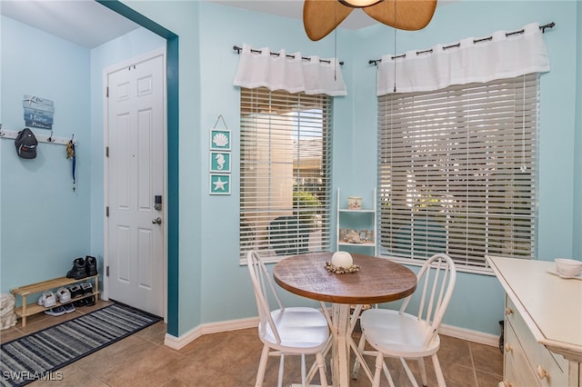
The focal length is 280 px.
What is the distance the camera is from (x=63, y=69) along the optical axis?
9.48 feet

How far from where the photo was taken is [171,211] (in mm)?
2164

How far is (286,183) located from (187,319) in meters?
1.42

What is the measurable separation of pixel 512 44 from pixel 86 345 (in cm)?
396

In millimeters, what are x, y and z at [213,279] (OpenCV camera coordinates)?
(-665, 735, 2383)

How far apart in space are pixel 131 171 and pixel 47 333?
1.53 metres

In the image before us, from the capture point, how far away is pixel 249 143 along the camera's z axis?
253 cm

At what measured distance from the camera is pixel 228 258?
95.7 inches

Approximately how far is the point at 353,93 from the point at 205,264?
6.91ft

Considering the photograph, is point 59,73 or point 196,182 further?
point 59,73

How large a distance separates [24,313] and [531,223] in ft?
14.1

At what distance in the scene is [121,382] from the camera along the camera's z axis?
175 centimetres

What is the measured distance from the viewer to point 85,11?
2406 mm

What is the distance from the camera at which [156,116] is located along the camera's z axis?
260cm

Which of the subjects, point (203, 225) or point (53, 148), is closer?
point (203, 225)

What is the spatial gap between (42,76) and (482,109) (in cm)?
405

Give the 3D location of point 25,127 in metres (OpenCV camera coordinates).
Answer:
(-2.49, -0.62, 2.62)

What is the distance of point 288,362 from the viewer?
1954 millimetres

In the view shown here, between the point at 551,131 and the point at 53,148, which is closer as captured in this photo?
the point at 551,131

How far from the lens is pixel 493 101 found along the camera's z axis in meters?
2.23

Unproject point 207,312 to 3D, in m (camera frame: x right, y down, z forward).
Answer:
(-0.71, 1.01, 2.37)
